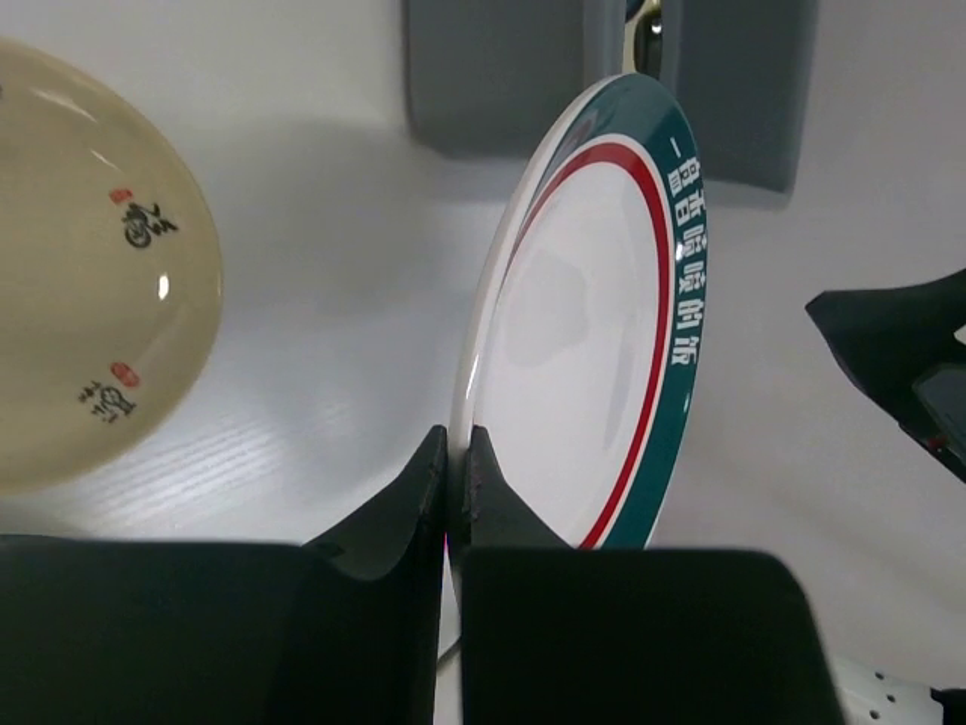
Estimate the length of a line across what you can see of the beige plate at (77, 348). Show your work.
Physical size ~ 13.9 cm
Edges: (111, 91), (111, 459)
Size in the image = 459 - 91 = 368 px
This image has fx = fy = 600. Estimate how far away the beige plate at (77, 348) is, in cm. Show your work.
Distance from the camera = focal length * physical size / size in the image = 600 * 13.9 / 368 = 22.7 cm
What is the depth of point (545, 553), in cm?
3.4
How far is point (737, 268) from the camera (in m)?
0.76
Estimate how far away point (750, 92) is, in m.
0.64
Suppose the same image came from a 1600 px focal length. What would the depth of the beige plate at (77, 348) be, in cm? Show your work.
Distance from the camera = focal length * physical size / size in the image = 1600 * 13.9 / 368 = 60.4 cm
